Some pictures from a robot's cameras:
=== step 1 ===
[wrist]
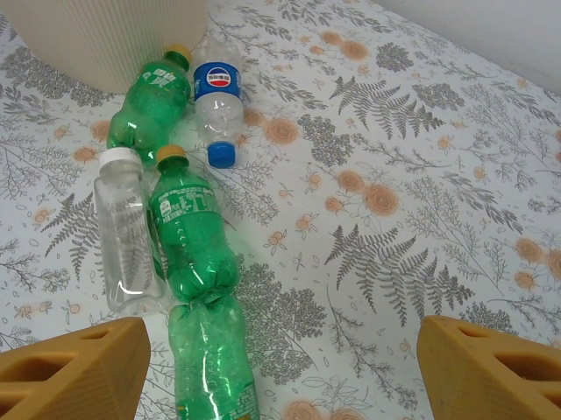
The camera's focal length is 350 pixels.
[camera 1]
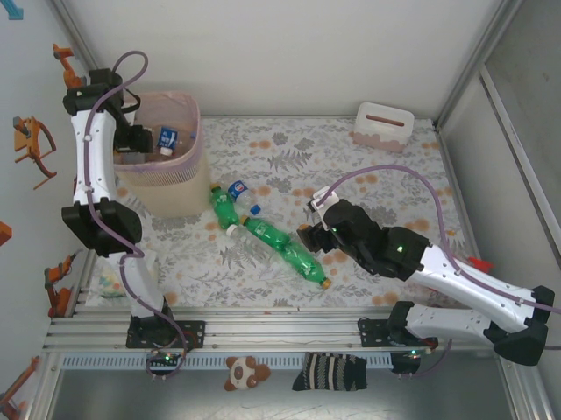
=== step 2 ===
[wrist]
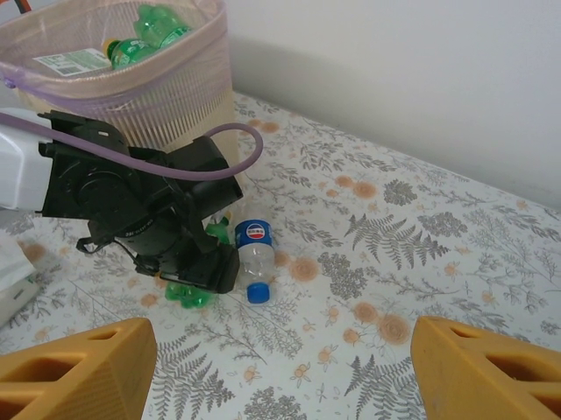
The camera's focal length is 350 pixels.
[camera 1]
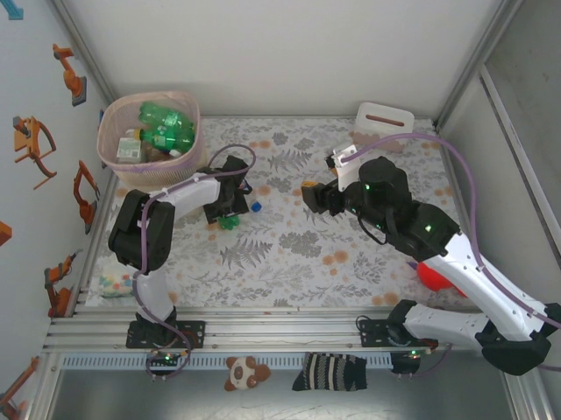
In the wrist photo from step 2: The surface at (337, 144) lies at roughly 27.6 inches from the camera.
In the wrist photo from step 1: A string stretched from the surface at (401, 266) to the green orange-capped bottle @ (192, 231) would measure 8.5 inches.
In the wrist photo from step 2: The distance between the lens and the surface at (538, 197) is 24.2 inches.
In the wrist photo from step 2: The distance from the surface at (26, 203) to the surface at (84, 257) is 13.8 inches.
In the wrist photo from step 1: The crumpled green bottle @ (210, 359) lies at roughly 10.0 inches from the camera.
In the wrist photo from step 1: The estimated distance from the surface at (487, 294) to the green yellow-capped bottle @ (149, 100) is 16.2 inches.
